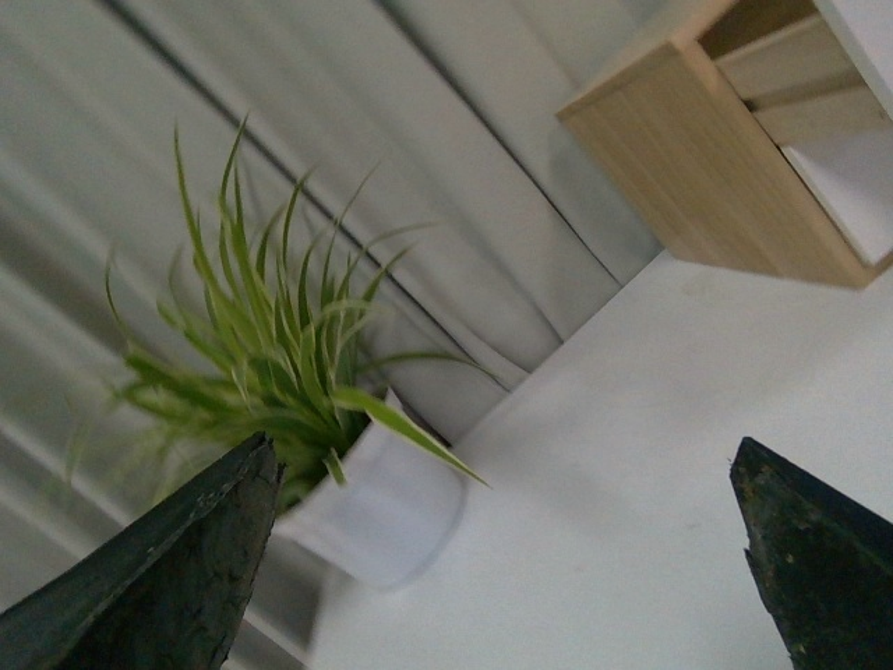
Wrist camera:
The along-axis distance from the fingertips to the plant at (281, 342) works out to 33.4cm.
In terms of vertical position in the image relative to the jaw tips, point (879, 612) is further down.
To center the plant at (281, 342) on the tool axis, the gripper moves 14.9cm left and 16.8cm down.
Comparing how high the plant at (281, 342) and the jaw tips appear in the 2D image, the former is higher.
